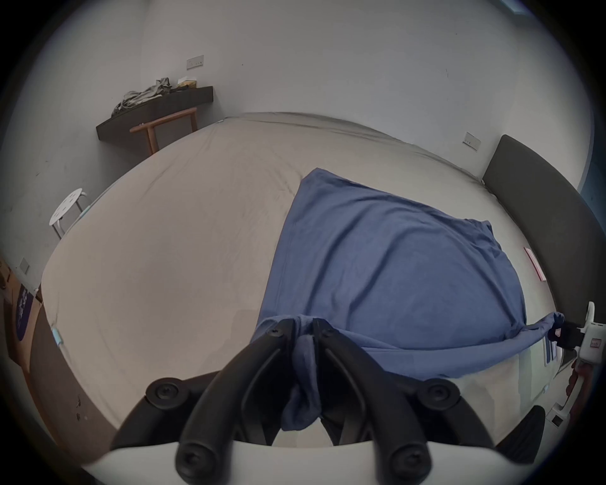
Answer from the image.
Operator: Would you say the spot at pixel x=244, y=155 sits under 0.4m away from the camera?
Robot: no
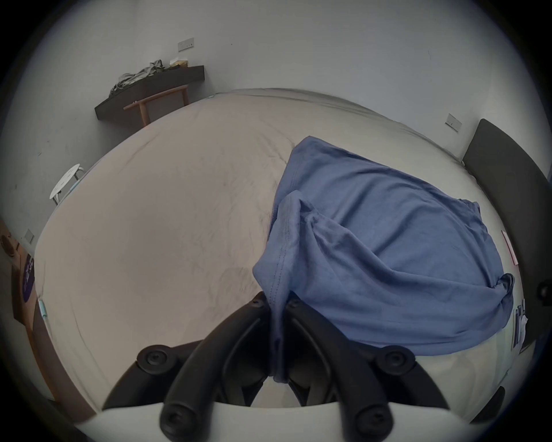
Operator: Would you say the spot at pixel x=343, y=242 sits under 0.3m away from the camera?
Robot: yes
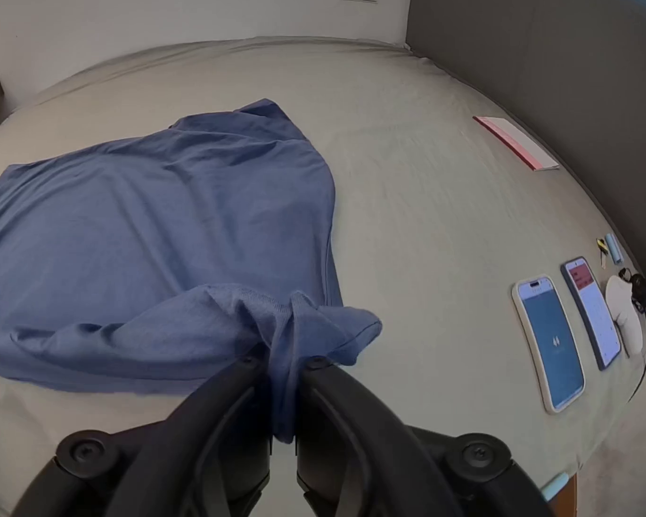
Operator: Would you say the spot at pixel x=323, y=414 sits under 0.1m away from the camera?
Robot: yes
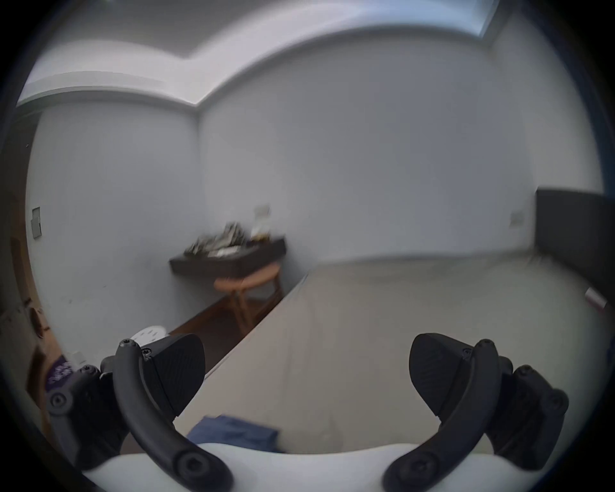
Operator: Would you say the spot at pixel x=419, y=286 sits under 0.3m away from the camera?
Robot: no
